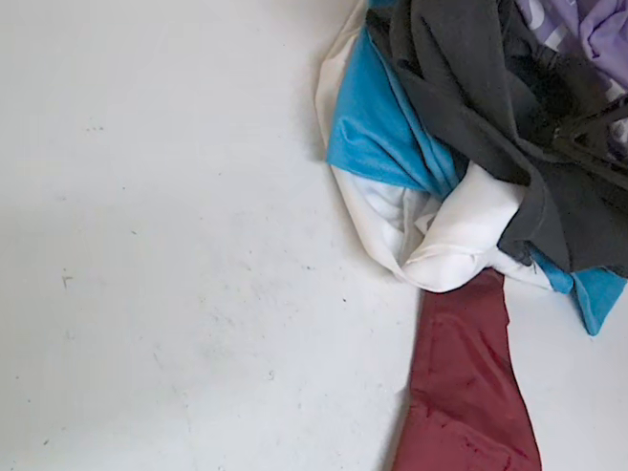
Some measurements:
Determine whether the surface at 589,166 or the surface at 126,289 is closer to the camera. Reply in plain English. The nearer to the camera, of the surface at 589,166 and the surface at 126,289, is the surface at 126,289.
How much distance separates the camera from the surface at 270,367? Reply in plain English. The distance from the camera to the surface at 270,367 is 13.5 inches.
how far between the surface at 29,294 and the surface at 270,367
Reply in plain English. A straight line from the surface at 29,294 to the surface at 270,367 would be 4.6 inches long.
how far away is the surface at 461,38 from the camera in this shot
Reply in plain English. The distance between the lens and the surface at 461,38 is 16.1 inches.
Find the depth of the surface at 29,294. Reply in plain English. The estimated depth of the surface at 29,294 from the camera is 12.2 inches.
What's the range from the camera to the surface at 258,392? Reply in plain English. The surface at 258,392 lies at roughly 13.2 inches from the camera.
